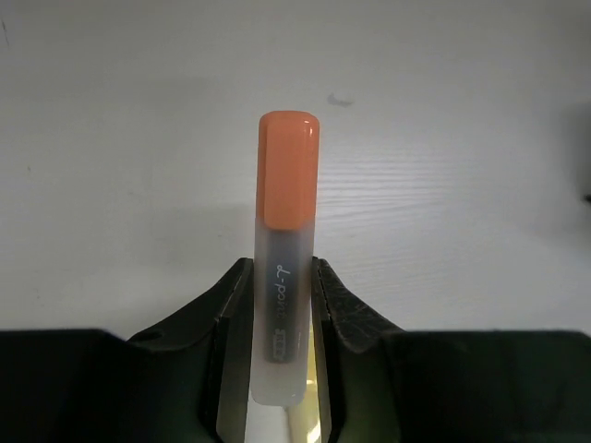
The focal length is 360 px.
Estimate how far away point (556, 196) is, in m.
0.320
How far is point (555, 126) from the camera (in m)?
0.330
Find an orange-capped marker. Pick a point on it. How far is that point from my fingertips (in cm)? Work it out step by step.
Where the fingertips would meet: pixel (283, 266), depth ≈ 14.9 cm
Orange-capped marker: pixel (288, 133), depth ≈ 13.1 cm
Forward = object depth − fingertip depth = 13.1 − 14.9 = -1.8 cm
Right of the fingertips ≈ 0.2 cm
Down from the fingertips ≈ -5.0 cm
Total distance = √(forward² + right² + down²) = √((-1.8)² + 0.2² + (-5.0)²) = 5.3 cm
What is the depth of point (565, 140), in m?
0.330
